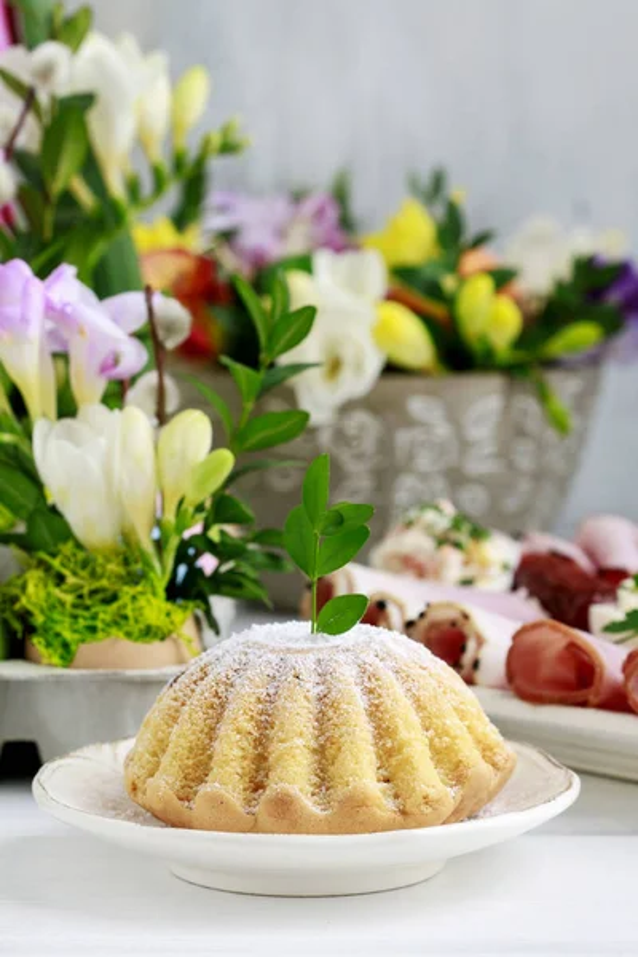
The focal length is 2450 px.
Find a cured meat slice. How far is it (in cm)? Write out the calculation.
Position in the image: (567, 667)
Edge pixels: (509, 651), (622, 683)
Size in the image = √((622 − 509)² + (683 − 651)²) = 117 px
True size ≈ 5.1 cm
Depth = focal length × true size / size in the image = 2450 × 5.1 / 117 = 106.8 cm
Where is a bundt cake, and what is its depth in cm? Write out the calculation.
Position in the image: (316, 737)
Edge pixels: (137, 740), (498, 734)
Size in the image = √((498 − 137)² + (740 − 734)²) = 361 px
True size ≈ 13.1 cm
Depth = focal length × true size / size in the image = 2450 × 13.1 / 361 = 88.9 cm
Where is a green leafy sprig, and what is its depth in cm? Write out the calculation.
Position in the image: (243, 441)
Edge pixels: (211, 622), (281, 275)
Size in the image = √((281 − 211)² + (622 − 275)²) = 354 px
True size ≈ 15.5 cm
Depth = focal length × true size / size in the image = 2450 × 15.5 / 354 = 107.3 cm
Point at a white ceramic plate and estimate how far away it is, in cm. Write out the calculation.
Position in the image: (287, 854)
Edge pixels: (39, 801), (560, 811)
Size in the image = √((560 − 39)² + (811 − 801)²) = 521 px
True size ≈ 18.8 cm
Depth = focal length × true size / size in the image = 2450 × 18.8 / 521 = 88.4 cm
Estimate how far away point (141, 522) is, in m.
1.037
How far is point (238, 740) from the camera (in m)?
0.885
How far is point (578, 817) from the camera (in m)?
1.016
